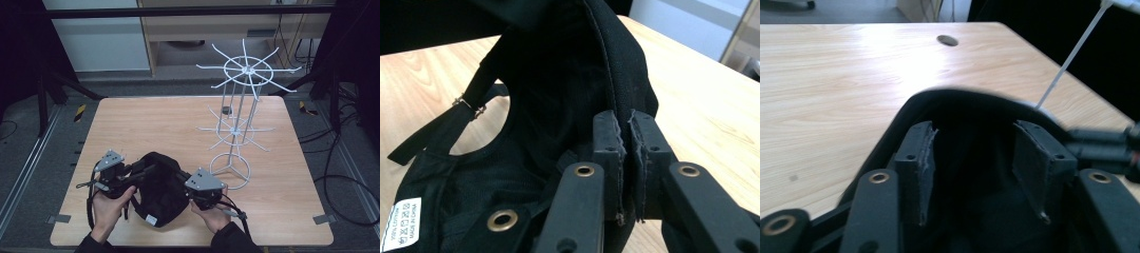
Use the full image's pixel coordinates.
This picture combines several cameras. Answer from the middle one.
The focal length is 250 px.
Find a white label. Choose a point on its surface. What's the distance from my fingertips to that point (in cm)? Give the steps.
Where the fingertips would meet: at (618, 129), depth ≈ 11.2 cm
White label: at (399, 221), depth ≈ 17.0 cm
Ahead = object depth - fingertip depth = 17.0 - 11.2 = 5.8 cm
Right of the fingertips ≈ -14.6 cm
Down from the fingertips ≈ 6.7 cm
Distance = √(ahead² + right² + down²) = √(5.8² + (-14.6)² + 6.7²) = 17.1 cm
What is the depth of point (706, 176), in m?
0.067
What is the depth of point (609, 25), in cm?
12.3
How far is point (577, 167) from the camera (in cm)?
7.3
